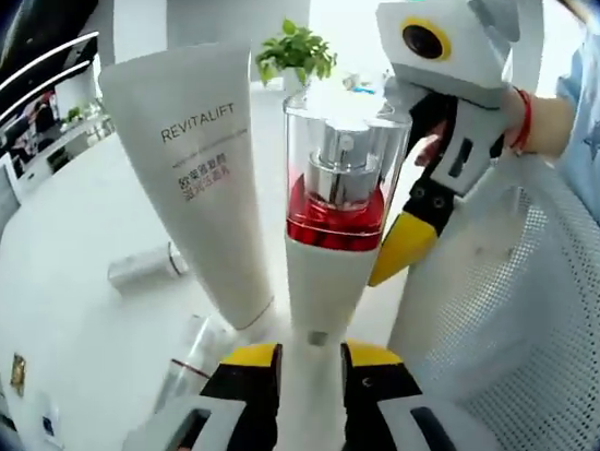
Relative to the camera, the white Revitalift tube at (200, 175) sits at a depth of 7.5 centimetres.
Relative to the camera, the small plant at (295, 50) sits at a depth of 81.9 centimetres.
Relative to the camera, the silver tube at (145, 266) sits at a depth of 18.3 centimetres.
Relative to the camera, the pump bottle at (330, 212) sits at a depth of 7.6 centimetres.
